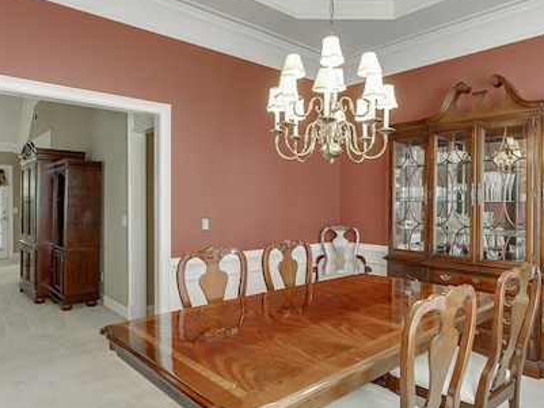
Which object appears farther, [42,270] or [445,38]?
[42,270]

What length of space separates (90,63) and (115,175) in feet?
6.96

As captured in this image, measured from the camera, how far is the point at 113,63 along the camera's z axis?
328 centimetres

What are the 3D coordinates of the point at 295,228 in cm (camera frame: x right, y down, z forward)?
(27, 27, 440)

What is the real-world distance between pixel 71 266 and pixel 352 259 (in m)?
3.43

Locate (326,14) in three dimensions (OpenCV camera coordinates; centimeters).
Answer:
(50, -169, 353)

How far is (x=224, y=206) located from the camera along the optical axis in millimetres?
3868

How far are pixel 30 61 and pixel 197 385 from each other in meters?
2.65

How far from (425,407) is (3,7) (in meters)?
3.39

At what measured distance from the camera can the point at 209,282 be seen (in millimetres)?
2552

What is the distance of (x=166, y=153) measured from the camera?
352 centimetres

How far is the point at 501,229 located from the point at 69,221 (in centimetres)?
483

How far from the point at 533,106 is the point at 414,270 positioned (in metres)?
1.70

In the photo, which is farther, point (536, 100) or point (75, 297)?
point (75, 297)

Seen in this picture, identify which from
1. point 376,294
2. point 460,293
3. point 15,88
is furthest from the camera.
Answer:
point 15,88

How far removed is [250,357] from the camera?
5.05 feet

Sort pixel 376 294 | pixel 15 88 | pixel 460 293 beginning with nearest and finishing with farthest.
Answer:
1. pixel 460 293
2. pixel 376 294
3. pixel 15 88

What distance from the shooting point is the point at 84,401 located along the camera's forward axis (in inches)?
113

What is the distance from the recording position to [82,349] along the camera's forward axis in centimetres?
390

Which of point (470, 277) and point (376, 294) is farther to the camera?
point (470, 277)

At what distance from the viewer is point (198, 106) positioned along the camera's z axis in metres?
3.70

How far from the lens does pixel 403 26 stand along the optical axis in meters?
3.64

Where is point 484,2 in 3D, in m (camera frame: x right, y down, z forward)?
(1.76, -1.67, 3.12)
